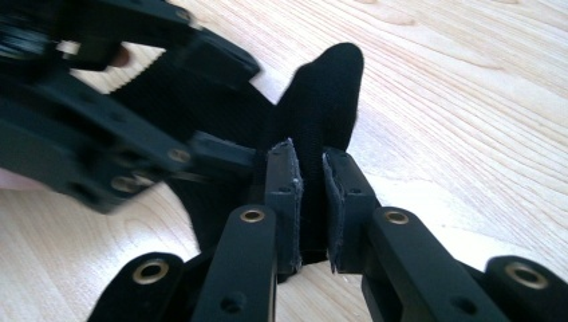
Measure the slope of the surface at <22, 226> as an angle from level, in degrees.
0 degrees
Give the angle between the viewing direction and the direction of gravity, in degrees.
23 degrees
